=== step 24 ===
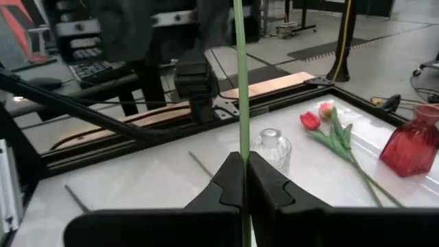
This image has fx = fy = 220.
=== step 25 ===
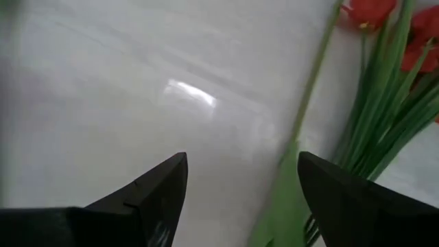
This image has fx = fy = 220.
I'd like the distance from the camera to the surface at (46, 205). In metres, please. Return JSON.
{"result_m": 0.14}
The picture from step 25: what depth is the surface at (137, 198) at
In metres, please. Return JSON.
{"result_m": 0.06}
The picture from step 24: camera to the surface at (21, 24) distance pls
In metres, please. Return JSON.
{"result_m": 3.21}
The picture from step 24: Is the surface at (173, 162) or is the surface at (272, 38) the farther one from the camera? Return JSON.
{"result": "surface at (272, 38)"}
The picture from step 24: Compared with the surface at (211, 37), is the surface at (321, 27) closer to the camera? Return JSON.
{"result": false}
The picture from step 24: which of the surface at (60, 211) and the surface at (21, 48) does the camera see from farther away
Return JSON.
{"result": "surface at (21, 48)"}
